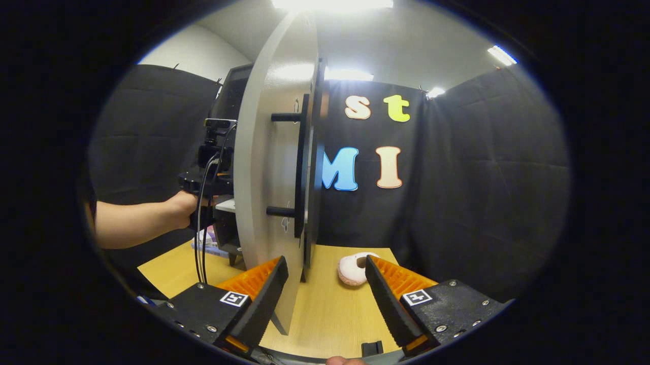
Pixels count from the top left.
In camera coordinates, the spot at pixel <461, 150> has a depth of 0.611 m.
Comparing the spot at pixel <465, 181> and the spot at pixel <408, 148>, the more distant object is the spot at pixel <408, 148>.
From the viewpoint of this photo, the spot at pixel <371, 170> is 0.921 m away.
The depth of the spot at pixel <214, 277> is 0.405 m.
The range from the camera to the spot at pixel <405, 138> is 0.919 m.
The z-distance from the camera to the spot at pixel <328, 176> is 0.929 m.
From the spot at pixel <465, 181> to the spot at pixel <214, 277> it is 1.200 m.
